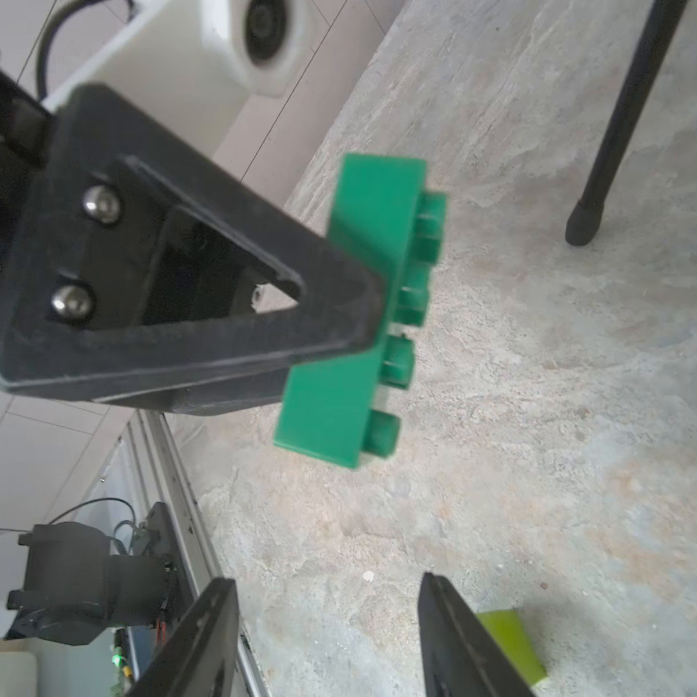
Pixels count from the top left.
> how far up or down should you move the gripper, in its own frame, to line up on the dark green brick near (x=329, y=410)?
4.4 cm up
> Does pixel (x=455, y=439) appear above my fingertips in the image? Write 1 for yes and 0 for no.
1
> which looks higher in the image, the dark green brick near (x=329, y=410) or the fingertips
the dark green brick near (x=329, y=410)
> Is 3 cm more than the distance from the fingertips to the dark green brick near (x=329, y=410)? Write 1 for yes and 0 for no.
0
